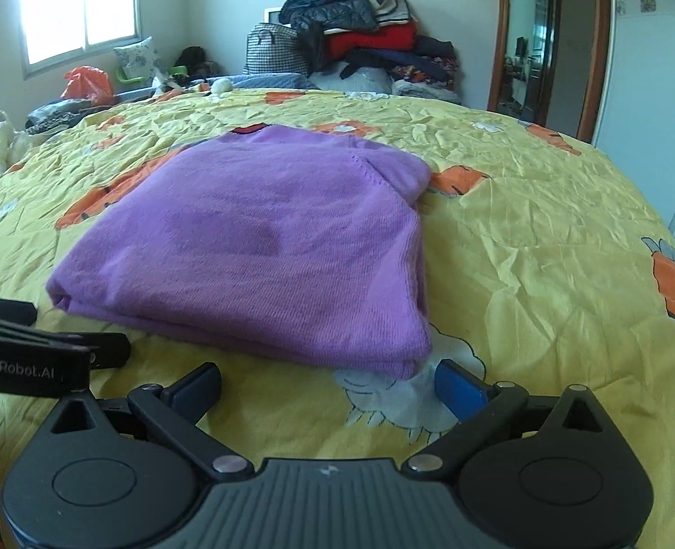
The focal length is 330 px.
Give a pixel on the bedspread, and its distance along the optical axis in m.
(533, 257), 0.20 meters
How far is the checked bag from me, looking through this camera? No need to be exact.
The depth is 1.61 meters.
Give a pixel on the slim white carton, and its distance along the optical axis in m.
I can't answer that: there isn't a slim white carton in the photo.
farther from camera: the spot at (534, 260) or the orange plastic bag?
Farther: the orange plastic bag
